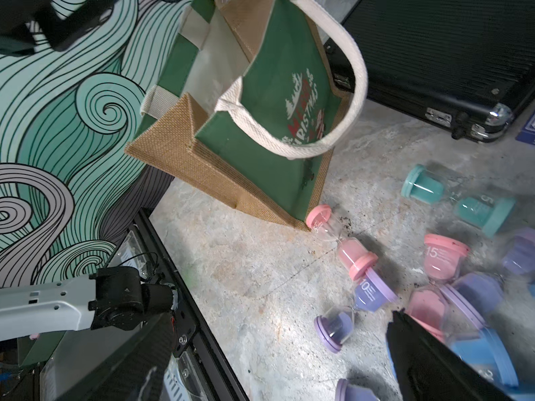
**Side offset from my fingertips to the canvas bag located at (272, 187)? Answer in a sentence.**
Measured left/right from the fingertips, the canvas bag sits 0.2 inches to the left.

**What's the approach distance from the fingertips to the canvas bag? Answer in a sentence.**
Counting only the direction the gripper points, the canvas bag is ahead of the jaw tips by 8.3 inches.

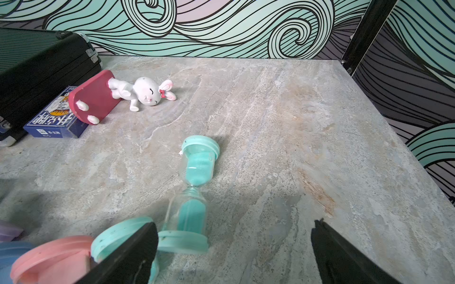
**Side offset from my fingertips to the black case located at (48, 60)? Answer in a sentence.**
Measured left/right from the fingertips, the black case located at (48, 60) sits 11.1 inches to the left.

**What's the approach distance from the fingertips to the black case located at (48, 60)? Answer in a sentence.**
Counting only the direction the gripper points, the black case located at (48, 60) is ahead of the jaw tips by 8.0 inches.

